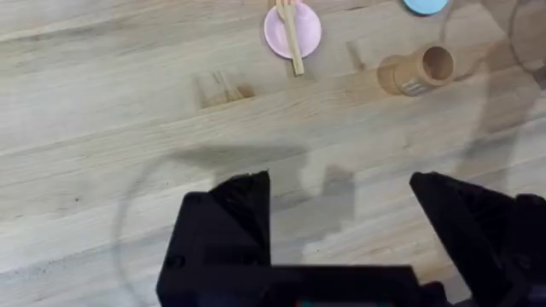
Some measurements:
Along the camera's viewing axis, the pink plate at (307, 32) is 42.8cm out.
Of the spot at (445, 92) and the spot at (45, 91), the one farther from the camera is the spot at (445, 92).
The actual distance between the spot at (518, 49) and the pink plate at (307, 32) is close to 33.6cm.
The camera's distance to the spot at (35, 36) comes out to 38.6cm.
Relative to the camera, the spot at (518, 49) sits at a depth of 48.0cm.
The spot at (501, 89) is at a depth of 47.3cm.
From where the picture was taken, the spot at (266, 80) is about 42.4cm away.
